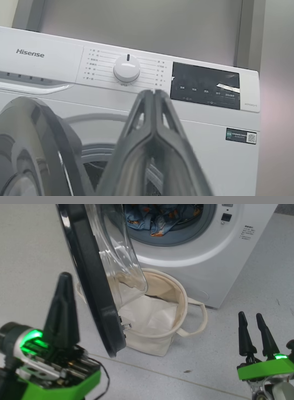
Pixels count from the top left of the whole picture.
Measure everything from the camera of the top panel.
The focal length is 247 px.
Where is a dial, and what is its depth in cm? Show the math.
Pixel: (127, 69)
Endpoints: (114, 73), (139, 64)
Apparent size = √((139 - 114)² + (73 - 64)²) = 27 px
Actual size ≈ 5.3 cm
Depth = focal length · actual size / apparent size = 247 · 5.3 / 27 = 48.5 cm
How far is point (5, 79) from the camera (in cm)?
45.7
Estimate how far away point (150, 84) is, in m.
0.492
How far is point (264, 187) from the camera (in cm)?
141.2
